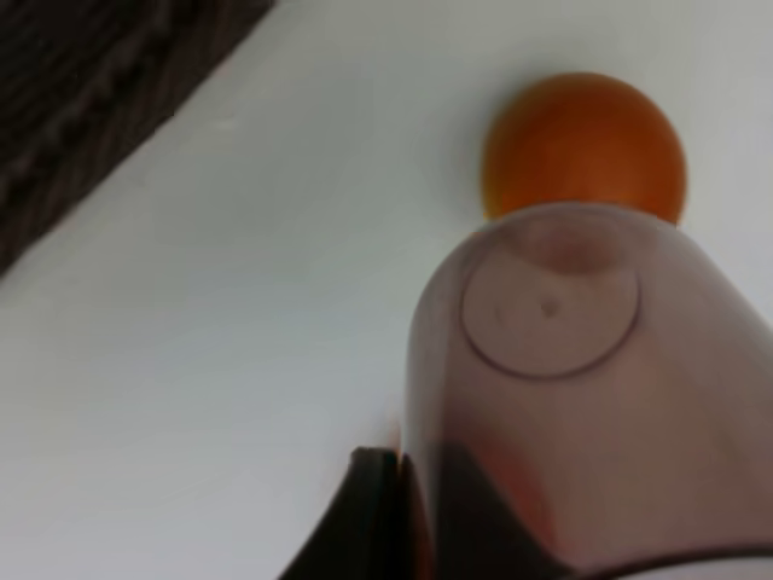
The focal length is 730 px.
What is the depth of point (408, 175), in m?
0.271
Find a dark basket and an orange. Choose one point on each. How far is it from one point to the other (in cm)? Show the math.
Dark basket: pixel (86, 86), depth: about 25.7 cm
Orange: pixel (585, 145), depth: about 21.8 cm
Gap in the image plane: about 16.5 cm
Depth gap = 25.7 - 21.8 = 3.9 cm
Total distance = sqrt(gap in the image plane^2 + depth gap^2) = sqrt(16.5^2 + 3.9^2) = 17.0 cm
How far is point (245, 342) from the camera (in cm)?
29.0
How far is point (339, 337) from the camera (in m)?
0.287
